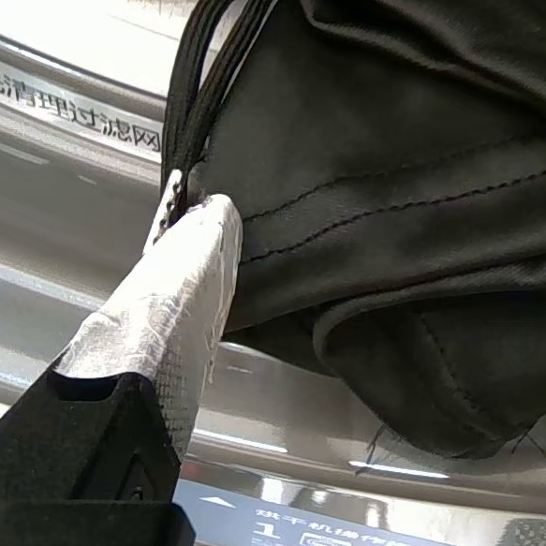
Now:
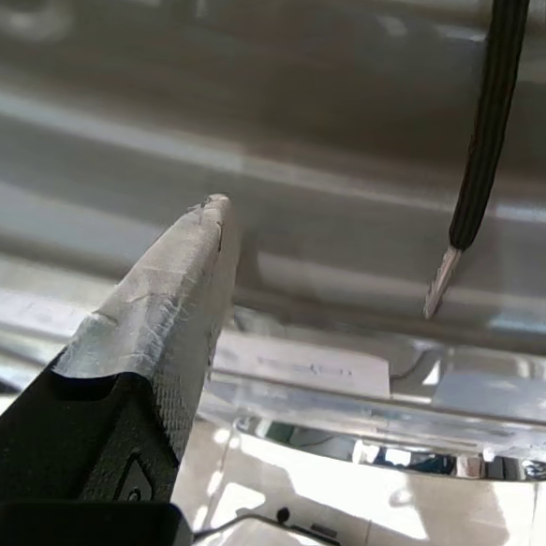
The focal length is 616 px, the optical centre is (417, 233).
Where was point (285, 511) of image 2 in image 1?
out of view
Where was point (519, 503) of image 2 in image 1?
out of view
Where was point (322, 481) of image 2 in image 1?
out of view
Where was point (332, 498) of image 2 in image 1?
out of view
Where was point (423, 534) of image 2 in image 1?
out of view
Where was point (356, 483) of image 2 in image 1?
out of view
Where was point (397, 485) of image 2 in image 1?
out of view
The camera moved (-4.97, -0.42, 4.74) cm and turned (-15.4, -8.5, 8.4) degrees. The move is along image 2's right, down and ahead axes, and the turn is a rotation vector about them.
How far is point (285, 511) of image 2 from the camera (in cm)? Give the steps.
Same point in image 1: out of view, so can't triangulate
Depth ≈ 125.8 cm
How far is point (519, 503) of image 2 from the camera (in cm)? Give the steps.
Same point in image 1: out of view, so can't triangulate
Depth ≈ 126.4 cm
